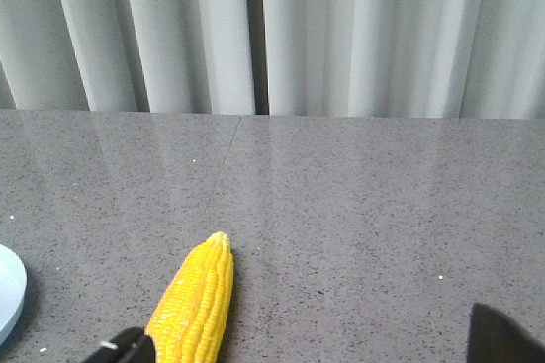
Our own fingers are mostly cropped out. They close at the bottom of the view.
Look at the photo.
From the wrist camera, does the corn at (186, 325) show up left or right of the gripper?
My answer: left.

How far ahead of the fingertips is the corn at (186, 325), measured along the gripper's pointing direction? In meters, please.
Approx. 0.177 m.

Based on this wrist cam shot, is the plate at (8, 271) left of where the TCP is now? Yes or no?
Yes

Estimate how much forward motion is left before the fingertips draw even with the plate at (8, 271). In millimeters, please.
268 mm along the approach axis.

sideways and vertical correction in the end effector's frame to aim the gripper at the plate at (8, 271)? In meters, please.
The gripper should go 0.251 m left and 0.107 m down.

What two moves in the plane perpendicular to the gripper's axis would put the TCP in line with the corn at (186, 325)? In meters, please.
Aligning the claw with the corn at (186, 325) in the gripper's own frame takes 0.082 m left and 0.102 m down.

